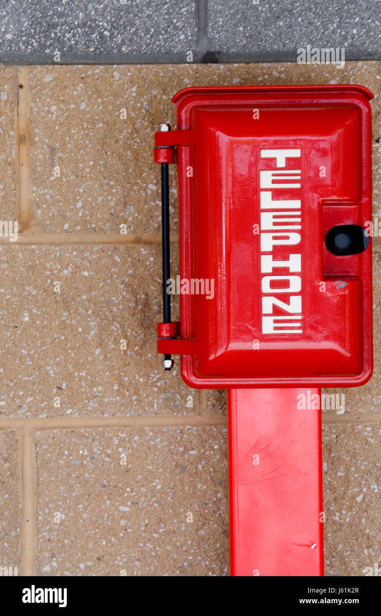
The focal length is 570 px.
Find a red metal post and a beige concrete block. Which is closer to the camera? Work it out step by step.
Red metal post: pixel (276, 481), depth: about 57.8 cm
Beige concrete block: pixel (132, 502), depth: about 65.5 cm
Compare the depths: 57.8 < 65.5
Answer: red metal post
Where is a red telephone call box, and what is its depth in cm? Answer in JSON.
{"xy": [272, 292], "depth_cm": 54.0}
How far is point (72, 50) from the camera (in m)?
0.638
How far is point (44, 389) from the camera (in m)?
0.654
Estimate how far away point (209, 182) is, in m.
0.536
